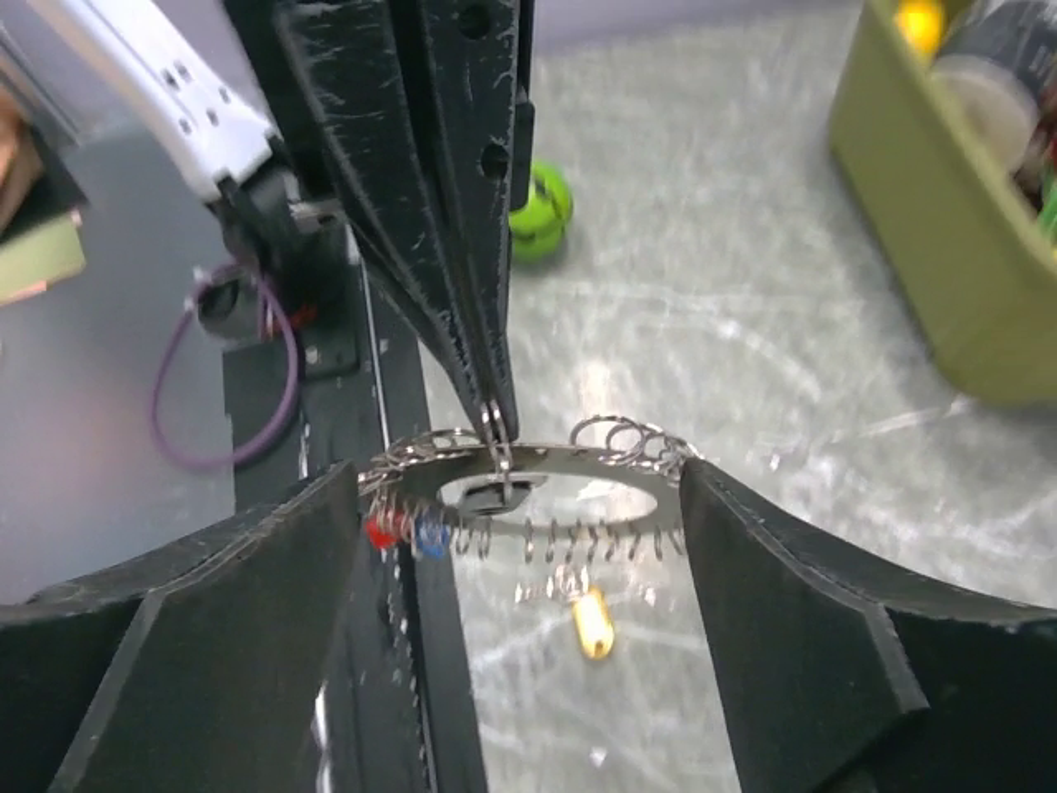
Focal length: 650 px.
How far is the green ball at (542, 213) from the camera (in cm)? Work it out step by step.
True span ~ 7.8 cm
Opposite edges: (522, 260), (559, 174)
Span in the image = sqrt((559 - 522)**2 + (260 - 174)**2) = 94 px
Distance from the camera = focal length * true span / span in the image = 650 * 7.8 / 94 = 53.9 cm
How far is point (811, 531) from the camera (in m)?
0.10
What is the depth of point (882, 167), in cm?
53.7
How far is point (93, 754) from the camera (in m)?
0.07
